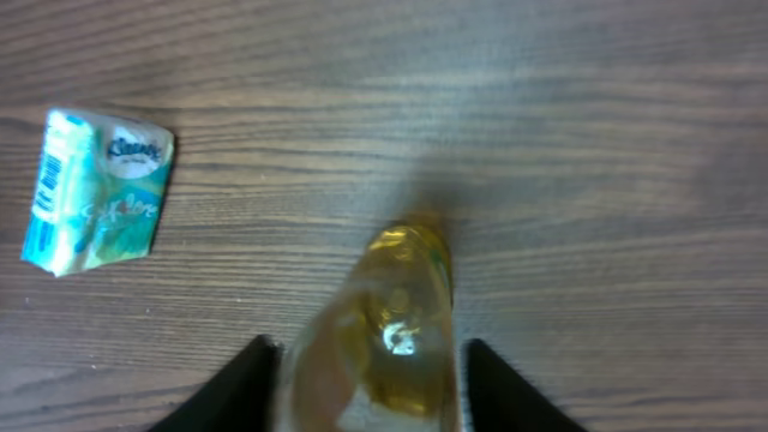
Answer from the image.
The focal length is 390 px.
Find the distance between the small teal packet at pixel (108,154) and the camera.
17.5 cm
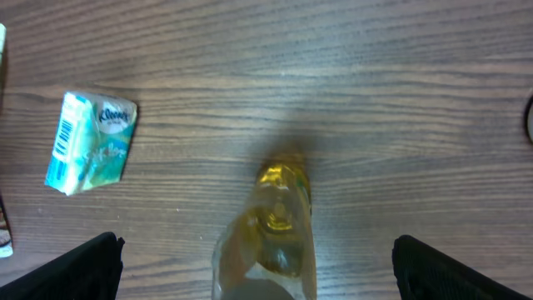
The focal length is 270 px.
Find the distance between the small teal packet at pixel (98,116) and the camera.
19.6 cm
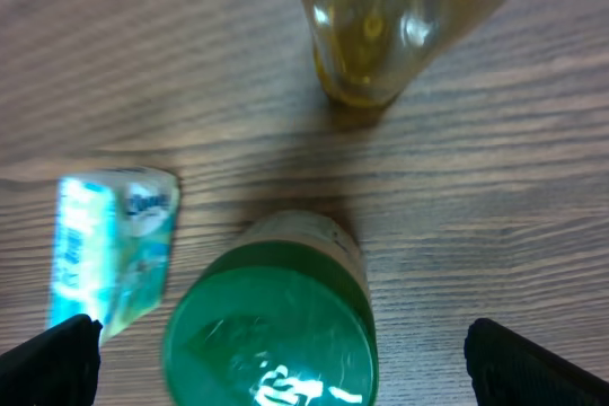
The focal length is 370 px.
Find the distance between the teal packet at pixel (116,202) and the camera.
14.1 cm
